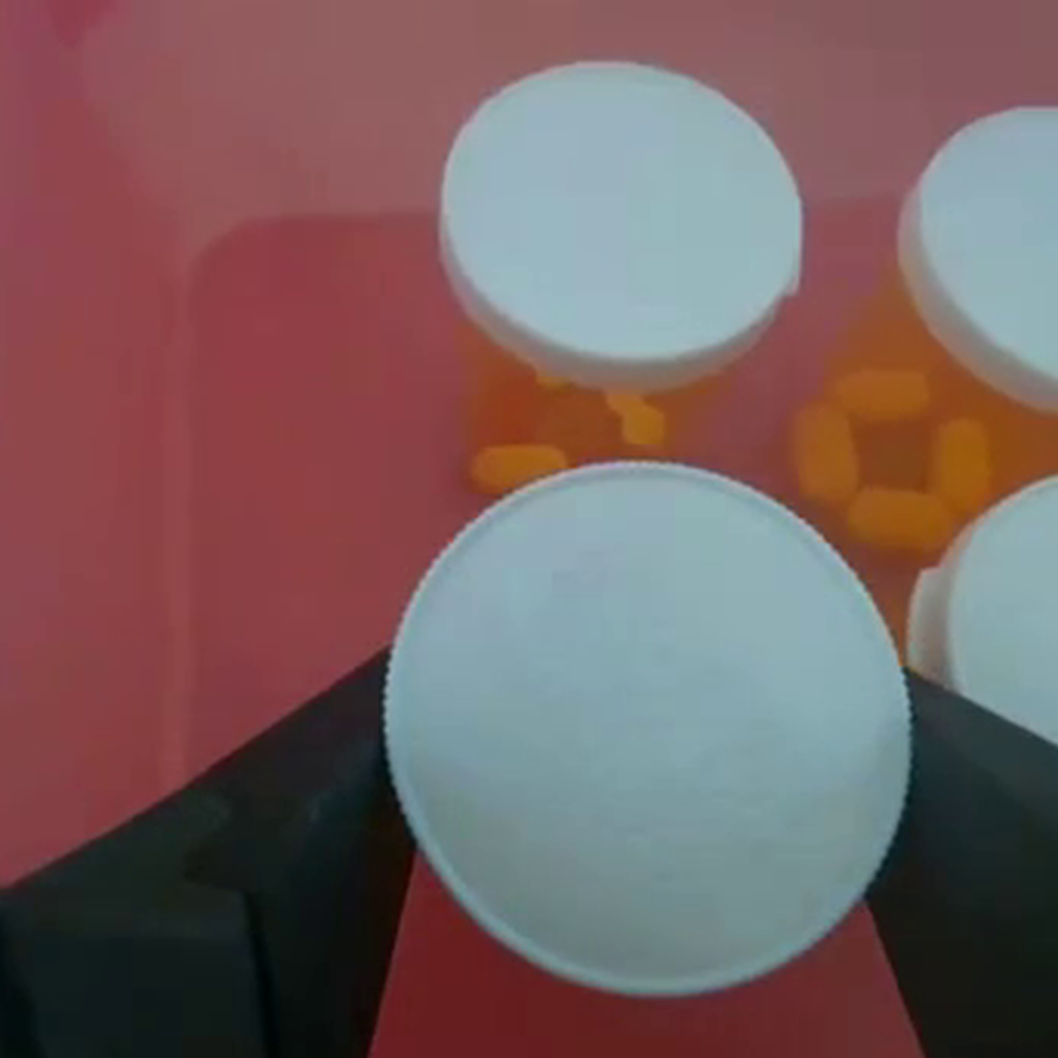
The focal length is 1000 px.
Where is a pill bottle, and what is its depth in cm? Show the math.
Location: (621, 202)
Edge pixels: (452, 288), (801, 247)
Size in pixels = sqrt((801 - 452)**2 + (288 - 247)**2) = 351 px
True size ~ 4.3 cm
Distance = focal length * true size / size in pixels = 1000 * 4.3 / 351 = 12.3 cm
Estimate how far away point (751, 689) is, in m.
0.085
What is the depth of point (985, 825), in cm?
7.4
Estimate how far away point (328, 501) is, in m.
0.174
